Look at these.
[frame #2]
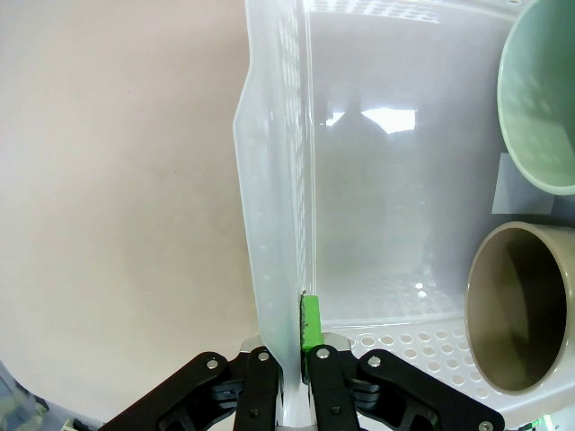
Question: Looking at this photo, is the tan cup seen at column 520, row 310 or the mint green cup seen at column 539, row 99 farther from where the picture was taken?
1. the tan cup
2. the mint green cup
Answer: 1. the tan cup

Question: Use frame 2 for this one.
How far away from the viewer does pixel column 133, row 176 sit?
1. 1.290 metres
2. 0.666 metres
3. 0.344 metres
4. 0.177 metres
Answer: 4. 0.177 metres

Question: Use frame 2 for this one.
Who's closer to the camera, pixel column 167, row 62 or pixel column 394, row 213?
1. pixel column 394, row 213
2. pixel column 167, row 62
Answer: 2. pixel column 167, row 62

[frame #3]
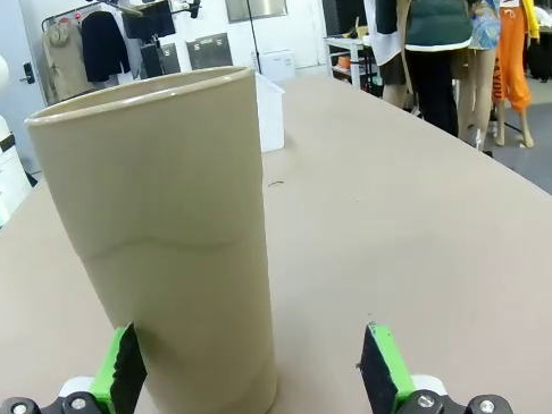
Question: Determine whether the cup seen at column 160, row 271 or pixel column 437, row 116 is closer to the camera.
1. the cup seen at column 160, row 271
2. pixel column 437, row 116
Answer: 1. the cup seen at column 160, row 271

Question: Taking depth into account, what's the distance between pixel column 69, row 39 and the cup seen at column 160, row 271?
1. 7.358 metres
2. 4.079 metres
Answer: 2. 4.079 metres

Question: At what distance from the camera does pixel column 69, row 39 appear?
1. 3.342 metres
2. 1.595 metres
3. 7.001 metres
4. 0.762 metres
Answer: 1. 3.342 metres

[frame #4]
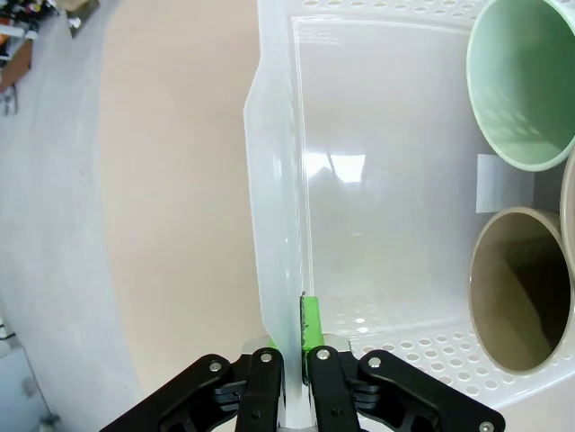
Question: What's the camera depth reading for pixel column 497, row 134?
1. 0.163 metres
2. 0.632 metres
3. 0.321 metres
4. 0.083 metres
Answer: 1. 0.163 metres

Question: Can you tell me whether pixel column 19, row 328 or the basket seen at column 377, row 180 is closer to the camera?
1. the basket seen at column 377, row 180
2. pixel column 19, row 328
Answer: 1. the basket seen at column 377, row 180

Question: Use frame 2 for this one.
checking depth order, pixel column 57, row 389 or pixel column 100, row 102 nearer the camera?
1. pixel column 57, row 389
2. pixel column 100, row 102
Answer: 2. pixel column 100, row 102

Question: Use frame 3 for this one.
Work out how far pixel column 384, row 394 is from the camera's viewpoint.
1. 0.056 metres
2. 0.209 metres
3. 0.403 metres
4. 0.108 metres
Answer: 4. 0.108 metres

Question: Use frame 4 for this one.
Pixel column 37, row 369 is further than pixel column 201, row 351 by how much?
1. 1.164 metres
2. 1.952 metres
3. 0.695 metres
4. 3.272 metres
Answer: 2. 1.952 metres

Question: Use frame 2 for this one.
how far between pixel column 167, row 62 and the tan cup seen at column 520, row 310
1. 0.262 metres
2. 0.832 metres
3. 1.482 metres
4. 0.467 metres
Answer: 1. 0.262 metres

